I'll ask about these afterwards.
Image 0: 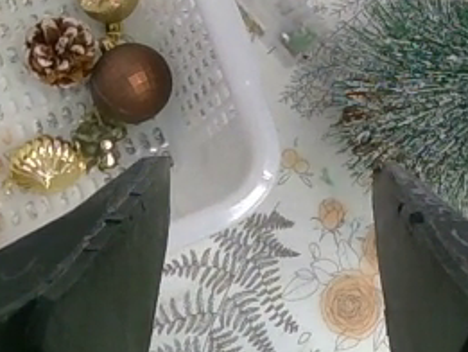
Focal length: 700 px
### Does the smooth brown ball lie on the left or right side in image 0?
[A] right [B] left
B

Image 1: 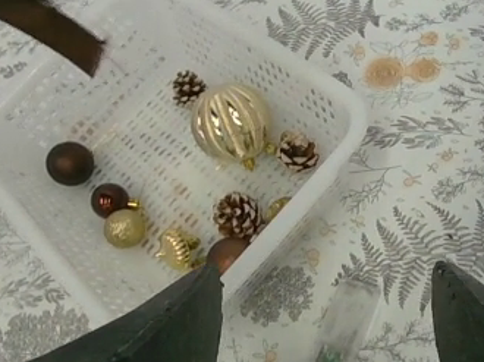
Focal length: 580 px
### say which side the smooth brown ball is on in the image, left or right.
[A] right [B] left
B

